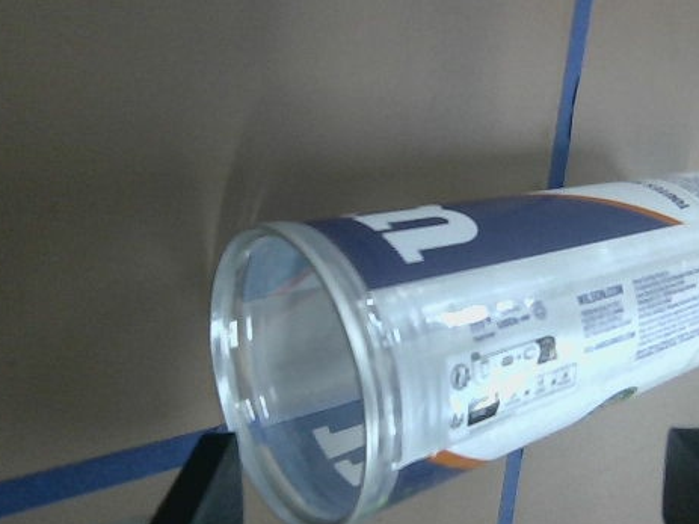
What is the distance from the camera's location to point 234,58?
18.8cm

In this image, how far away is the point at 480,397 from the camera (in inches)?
6.41

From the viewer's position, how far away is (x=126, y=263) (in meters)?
0.184

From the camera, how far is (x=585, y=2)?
0.260 metres

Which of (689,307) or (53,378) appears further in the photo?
(689,307)

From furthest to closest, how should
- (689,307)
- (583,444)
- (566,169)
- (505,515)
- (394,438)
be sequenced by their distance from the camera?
(583,444), (505,515), (566,169), (689,307), (394,438)

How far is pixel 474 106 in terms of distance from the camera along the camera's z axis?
0.240 m

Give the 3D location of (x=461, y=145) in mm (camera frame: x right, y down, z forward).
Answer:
(38, -40, 241)

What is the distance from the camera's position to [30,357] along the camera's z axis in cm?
17.6

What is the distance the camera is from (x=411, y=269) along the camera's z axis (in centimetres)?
16.2

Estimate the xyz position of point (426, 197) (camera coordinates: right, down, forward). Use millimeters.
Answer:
(26, -22, 237)

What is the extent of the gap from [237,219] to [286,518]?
81 mm

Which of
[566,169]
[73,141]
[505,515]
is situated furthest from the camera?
[505,515]

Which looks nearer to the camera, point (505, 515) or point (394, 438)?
point (394, 438)

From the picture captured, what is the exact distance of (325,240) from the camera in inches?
6.27

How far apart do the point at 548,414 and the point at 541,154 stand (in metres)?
0.118

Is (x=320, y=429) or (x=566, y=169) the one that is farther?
(x=566, y=169)

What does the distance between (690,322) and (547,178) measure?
0.270 feet

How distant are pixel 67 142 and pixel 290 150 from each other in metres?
0.060

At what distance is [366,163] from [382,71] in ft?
0.092

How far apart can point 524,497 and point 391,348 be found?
0.202 meters

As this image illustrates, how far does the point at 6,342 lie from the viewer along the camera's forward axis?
0.172 metres

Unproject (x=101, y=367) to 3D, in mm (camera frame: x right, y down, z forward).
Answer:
(-64, 27, 187)
